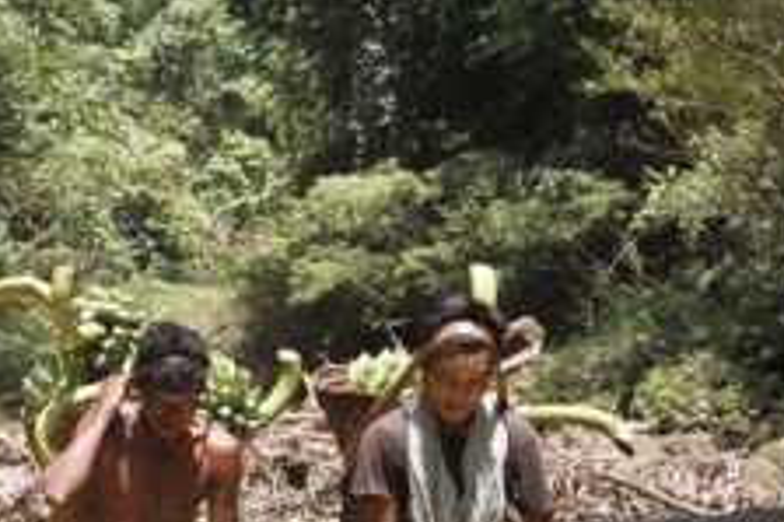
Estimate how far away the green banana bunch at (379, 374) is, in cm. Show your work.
Edge pixels: (348, 364), (408, 364)
True size: about 22.0 cm
Size in pixels = 408 - 348 = 60 px
Focal length: about 2110 px
Depth = focal length * true size / size in pixels = 2110 * 22.0 / 60 = 773.7 cm
